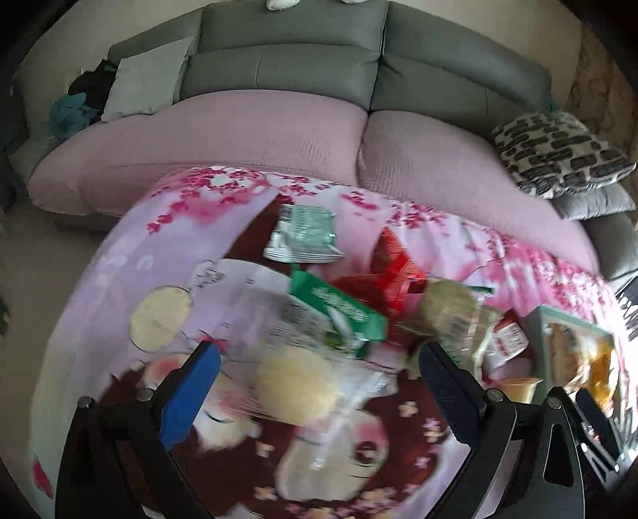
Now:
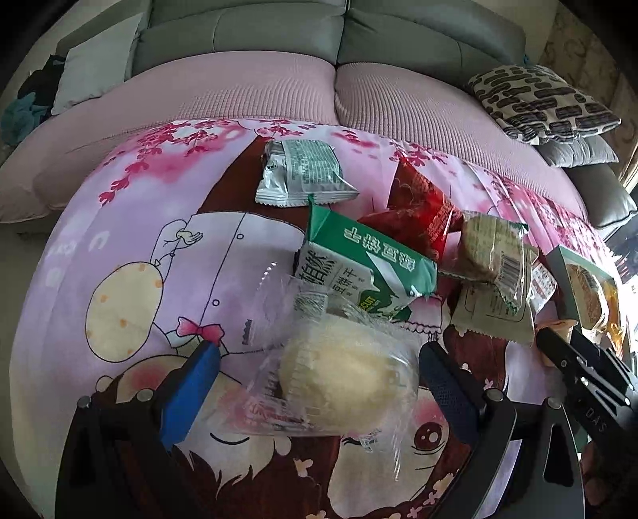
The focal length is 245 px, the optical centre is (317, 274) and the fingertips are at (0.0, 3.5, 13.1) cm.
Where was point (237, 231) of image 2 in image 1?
[249, 277]
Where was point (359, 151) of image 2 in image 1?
[360, 214]
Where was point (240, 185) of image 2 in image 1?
[257, 239]
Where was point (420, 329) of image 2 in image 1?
[376, 368]
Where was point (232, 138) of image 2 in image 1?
[258, 193]
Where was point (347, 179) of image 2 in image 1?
[338, 244]
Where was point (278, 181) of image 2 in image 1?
[283, 243]
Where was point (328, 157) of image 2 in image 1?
[325, 225]
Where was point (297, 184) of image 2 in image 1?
[296, 247]
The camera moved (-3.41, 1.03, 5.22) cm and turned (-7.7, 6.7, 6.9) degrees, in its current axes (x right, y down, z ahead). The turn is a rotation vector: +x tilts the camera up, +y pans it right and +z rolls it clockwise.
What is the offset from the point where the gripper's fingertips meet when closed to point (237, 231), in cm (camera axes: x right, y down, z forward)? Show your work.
Match in image 1: (249, 277)
Lens distortion: small
With the camera's turn undone = (249, 277) rotated by (7.7, -6.7, -6.9) degrees = (215, 254)
Shift in y = 254 - 231 = 23 px
Pixels from centre = 254 - 274 = -20 px
Depth = (focal length * move down - pixels from centre * move ahead) / shift = (245 * 1.03 - (-20) * 5.22) / 23 = (252.35 - (-104.4)) / 23 = 356.75 / 23 = 15.5 cm
Right of the camera ≈ -5.3 cm
Down from the camera ≈ -2.9 cm
From the fingertips = (right, down, depth) - fingertips = (-5.3, -2.9, 15.5) - (0.0, 3.5, 13.1) = (-5.3, -6.4, 2.4) cm
Would the fingertips close on that exact spot? no
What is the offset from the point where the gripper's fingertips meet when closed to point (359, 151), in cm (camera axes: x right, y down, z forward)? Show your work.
Match in image 1: (360, 214)
Lens distortion: too large to triangulate
Depth by eye ≈ 22.2 cm
Right of the camera ≈ 4.2 cm
Down from the camera ≈ -12.3 cm
From the fingertips = (right, down, depth) - fingertips = (4.2, -12.3, 22.2) - (0.0, 3.5, 13.1) = (4.2, -15.8, 9.1) cm
Would the fingertips close on that exact spot? no
